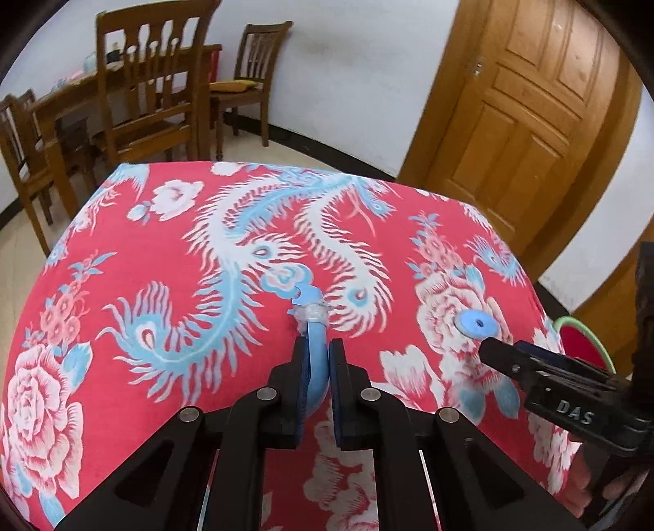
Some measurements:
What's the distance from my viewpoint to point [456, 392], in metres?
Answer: It's roughly 0.146 m from the lens.
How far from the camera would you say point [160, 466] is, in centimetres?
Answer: Roughly 4.3 cm from the viewpoint.
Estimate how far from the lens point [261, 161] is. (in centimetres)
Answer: 138.6 cm.
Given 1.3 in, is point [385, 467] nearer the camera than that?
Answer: Nope.
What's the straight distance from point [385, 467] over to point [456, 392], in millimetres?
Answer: Roughly 132 mm in a straight line.
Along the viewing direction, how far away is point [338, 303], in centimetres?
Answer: Looks like 17.7 cm.
